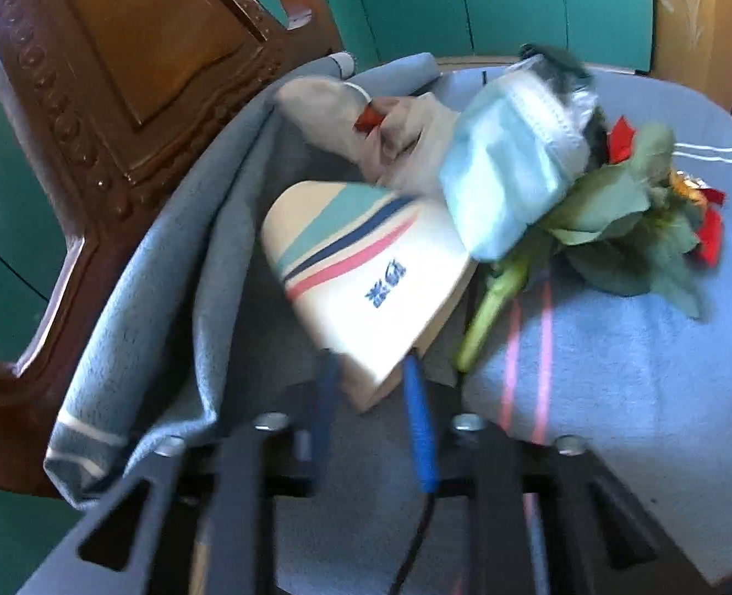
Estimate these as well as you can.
Say the depth of the crumpled beige wrapper seen at (x=410, y=135). Tell me briefly.
The depth is 138 millimetres.
Let me know how far beyond the flattened paper cup seen at (x=360, y=278) the point at (x=324, y=100) sits along the viewing direction. Tell me briefly.
Something like 24 millimetres.
What depth would a depth sensor at the camera report for the blue face mask seen at (x=514, y=179)? Tell me briefly.
Close to 94 millimetres.
